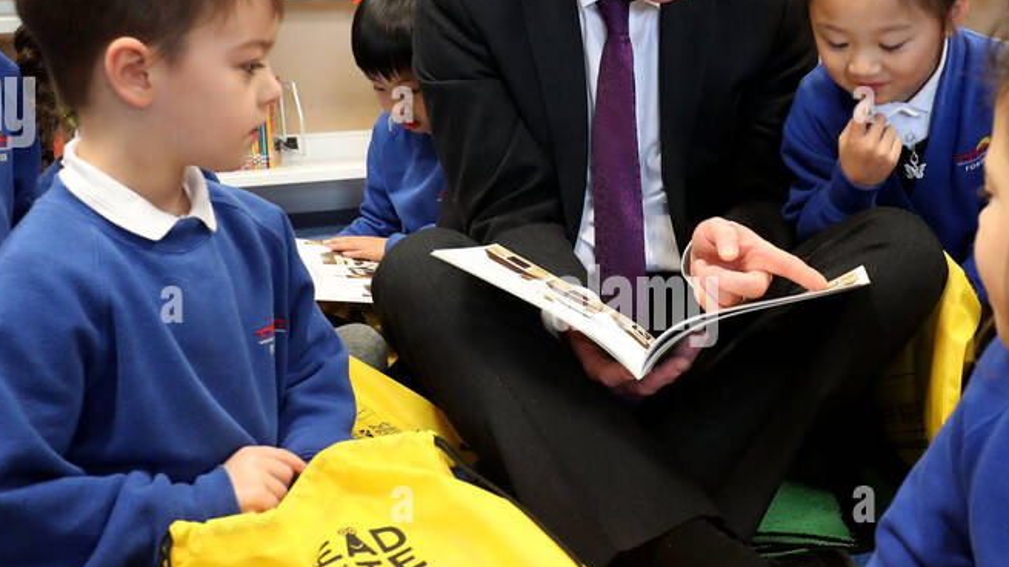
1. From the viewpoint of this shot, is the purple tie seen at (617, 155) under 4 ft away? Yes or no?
No
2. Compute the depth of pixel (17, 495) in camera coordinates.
Looks like 4.2 ft.
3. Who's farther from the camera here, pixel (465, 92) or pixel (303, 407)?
Pixel (465, 92) is the farther one.
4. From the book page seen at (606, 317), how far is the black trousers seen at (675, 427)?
About 0.8 ft.
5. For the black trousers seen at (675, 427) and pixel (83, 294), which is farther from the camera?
The black trousers seen at (675, 427) is the more distant one.
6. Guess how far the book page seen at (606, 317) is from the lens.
It's roughly 5.1 ft from the lens.
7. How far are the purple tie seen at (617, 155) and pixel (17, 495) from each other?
Around 2.9 ft.
